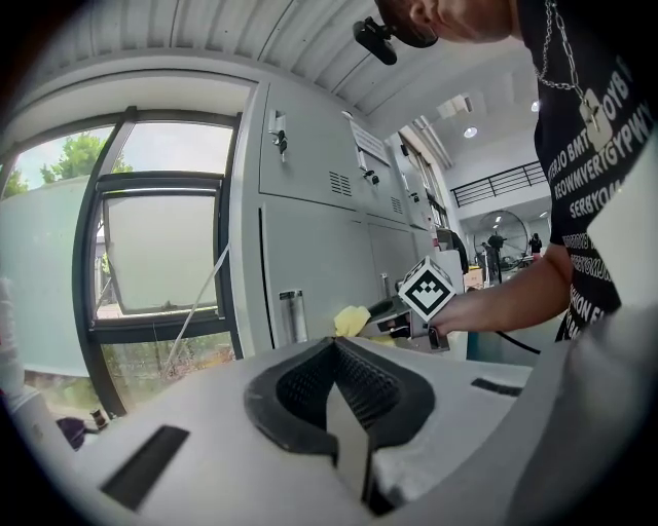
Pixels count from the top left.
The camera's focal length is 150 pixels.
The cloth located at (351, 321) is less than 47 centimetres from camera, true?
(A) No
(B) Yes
(B)
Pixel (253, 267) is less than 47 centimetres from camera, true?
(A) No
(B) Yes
(B)
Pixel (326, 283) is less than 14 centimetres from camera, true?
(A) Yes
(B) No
(B)
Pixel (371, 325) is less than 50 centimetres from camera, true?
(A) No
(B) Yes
(B)
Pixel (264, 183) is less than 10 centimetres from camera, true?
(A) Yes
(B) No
(B)
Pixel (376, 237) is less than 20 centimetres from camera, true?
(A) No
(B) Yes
(A)
